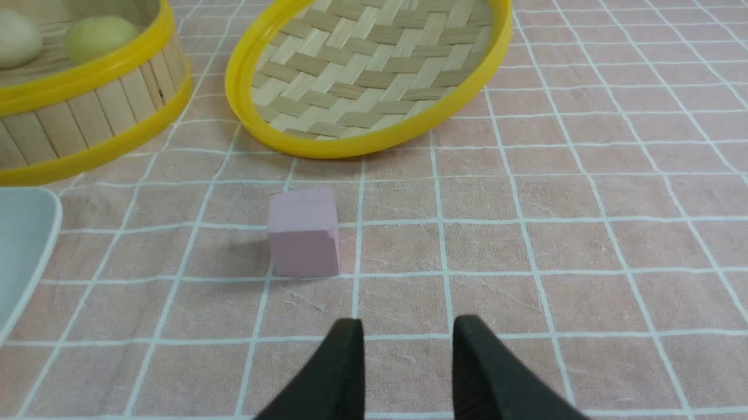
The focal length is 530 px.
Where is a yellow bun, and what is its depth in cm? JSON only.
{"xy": [99, 35], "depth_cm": 39.2}
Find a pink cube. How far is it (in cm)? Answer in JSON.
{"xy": [305, 233], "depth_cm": 26.5}
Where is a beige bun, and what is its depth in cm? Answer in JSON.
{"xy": [14, 37], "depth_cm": 45.5}
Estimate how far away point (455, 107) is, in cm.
34.4
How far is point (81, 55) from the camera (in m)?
0.39
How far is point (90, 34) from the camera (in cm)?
39.2
